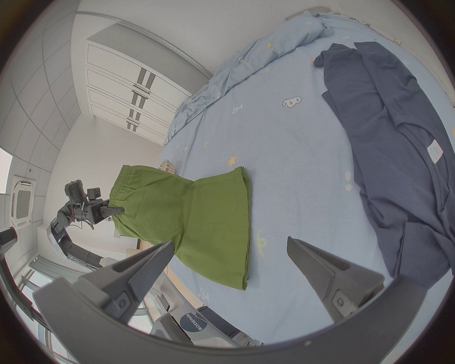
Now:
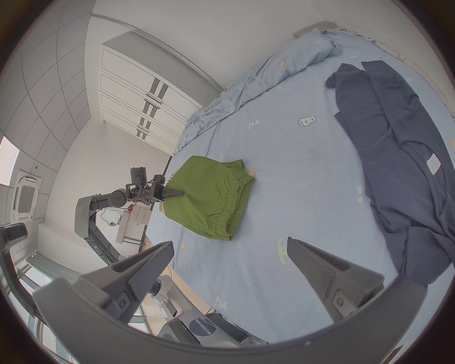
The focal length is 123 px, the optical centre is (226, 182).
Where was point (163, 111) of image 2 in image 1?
[151, 102]
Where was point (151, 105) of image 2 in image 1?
[139, 96]
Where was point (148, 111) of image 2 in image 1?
[137, 103]
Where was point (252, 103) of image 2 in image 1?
[238, 88]
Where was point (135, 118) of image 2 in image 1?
[125, 110]
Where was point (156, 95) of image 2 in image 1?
[144, 85]
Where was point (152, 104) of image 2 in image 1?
[140, 95]
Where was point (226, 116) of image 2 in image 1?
[213, 102]
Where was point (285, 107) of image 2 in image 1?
[271, 89]
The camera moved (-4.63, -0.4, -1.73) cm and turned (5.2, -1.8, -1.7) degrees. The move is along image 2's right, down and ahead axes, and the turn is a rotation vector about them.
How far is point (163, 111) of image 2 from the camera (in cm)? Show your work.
Match in image 1: (151, 102)
Lens distortion: too large to triangulate
Depth by eye ≈ 141.5 cm
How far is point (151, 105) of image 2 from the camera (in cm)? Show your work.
Match in image 1: (139, 96)
Lens distortion: too large to triangulate
Depth by eye ≈ 132.1 cm
